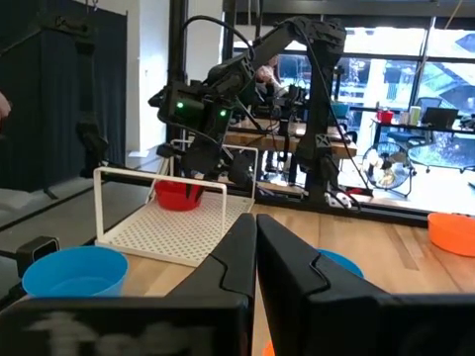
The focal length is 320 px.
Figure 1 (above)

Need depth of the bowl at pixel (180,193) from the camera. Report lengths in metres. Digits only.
0.71
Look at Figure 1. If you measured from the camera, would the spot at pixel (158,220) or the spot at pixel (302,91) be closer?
spot at pixel (158,220)
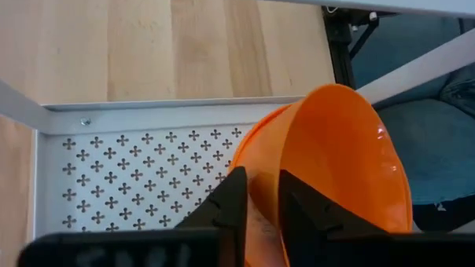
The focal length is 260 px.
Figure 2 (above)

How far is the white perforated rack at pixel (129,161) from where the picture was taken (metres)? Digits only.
0.17
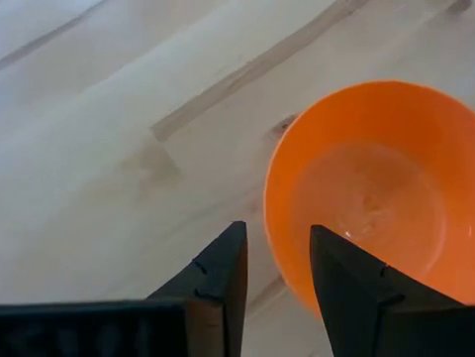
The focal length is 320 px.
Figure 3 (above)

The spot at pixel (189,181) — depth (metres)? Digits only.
0.19
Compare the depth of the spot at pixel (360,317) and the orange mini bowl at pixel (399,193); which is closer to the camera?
spot at pixel (360,317)
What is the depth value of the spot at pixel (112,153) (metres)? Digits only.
0.20
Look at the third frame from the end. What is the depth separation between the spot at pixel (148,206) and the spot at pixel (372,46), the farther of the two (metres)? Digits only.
3.68
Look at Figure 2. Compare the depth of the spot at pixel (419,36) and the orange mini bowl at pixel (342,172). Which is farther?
spot at pixel (419,36)
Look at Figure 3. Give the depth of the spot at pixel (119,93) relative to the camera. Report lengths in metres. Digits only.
0.20
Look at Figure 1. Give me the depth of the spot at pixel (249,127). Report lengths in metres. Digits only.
2.09
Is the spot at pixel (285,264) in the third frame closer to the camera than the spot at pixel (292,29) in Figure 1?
Yes
